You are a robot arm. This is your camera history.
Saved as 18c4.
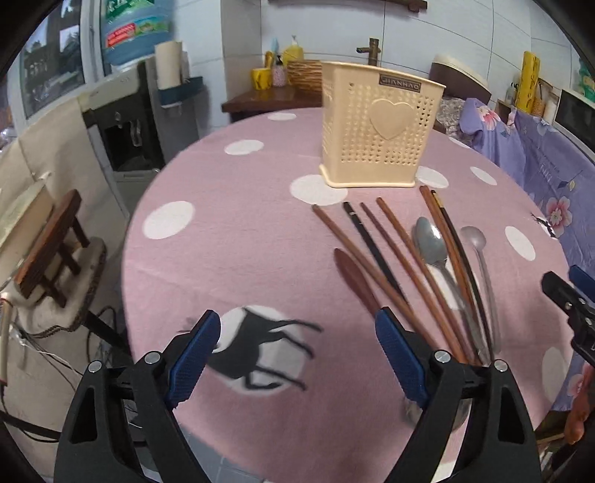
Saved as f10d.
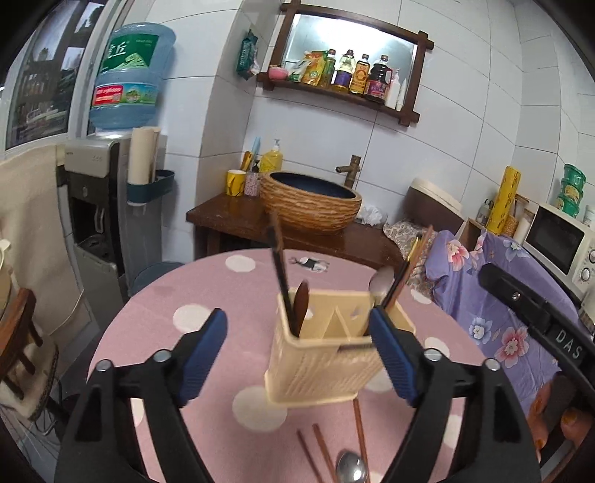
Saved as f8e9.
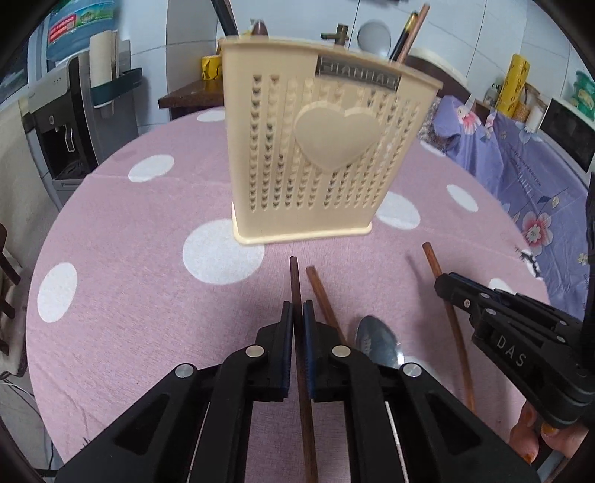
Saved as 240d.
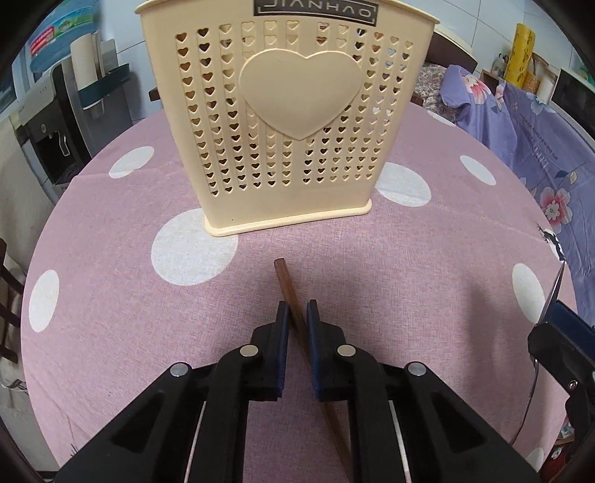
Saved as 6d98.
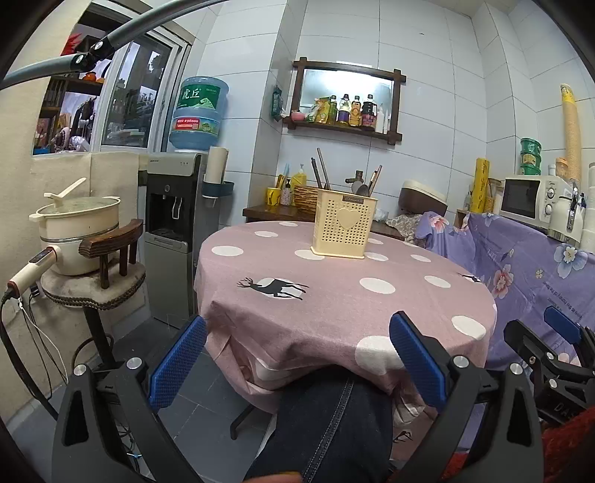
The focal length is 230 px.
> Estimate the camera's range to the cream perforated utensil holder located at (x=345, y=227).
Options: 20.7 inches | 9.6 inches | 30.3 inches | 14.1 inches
20.7 inches
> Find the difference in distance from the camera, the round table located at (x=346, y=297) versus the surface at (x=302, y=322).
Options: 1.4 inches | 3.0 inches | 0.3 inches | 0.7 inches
3.0 inches
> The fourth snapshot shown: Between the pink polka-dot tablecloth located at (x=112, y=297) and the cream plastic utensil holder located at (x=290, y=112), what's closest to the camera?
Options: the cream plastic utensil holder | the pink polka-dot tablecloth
the cream plastic utensil holder
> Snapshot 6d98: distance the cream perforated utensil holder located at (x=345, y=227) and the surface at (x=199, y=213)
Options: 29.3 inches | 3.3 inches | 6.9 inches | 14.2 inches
29.3 inches
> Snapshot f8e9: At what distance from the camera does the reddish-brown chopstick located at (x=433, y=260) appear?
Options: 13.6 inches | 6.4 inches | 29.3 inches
6.4 inches
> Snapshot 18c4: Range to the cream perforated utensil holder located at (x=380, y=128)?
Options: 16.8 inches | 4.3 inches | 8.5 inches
8.5 inches
